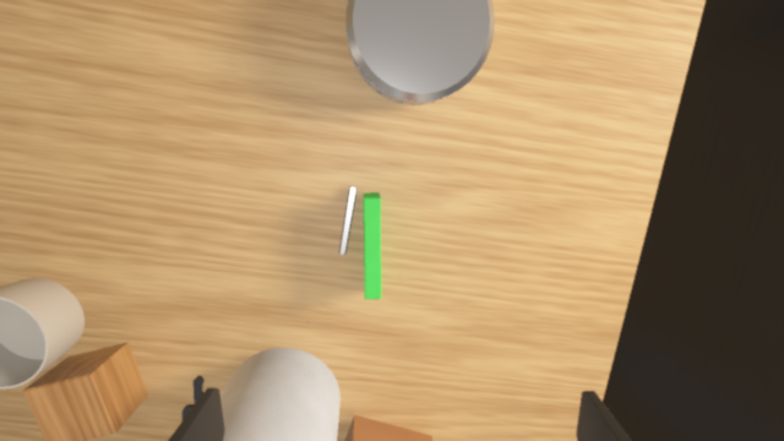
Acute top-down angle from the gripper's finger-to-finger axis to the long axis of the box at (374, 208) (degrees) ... 90
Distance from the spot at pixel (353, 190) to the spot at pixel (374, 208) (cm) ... 2.7
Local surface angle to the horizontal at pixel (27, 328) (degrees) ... 0
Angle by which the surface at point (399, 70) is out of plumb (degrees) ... 90
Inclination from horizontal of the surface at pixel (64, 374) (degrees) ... 90
